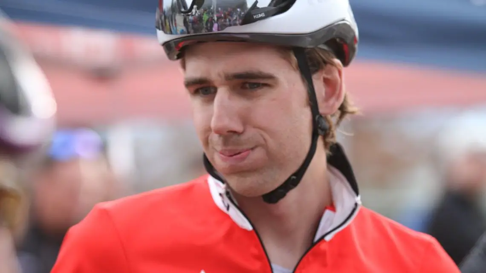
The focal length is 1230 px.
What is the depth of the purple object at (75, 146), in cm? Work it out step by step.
Opposite edges: (47, 150), (103, 146)
Real size ~ 33.0 cm
Size in the image = sqrt((103 - 47)**2 + (150 - 146)**2) = 56 px
Depth = focal length * real size / size in the image = 1230 * 33.0 / 56 = 724.8 cm
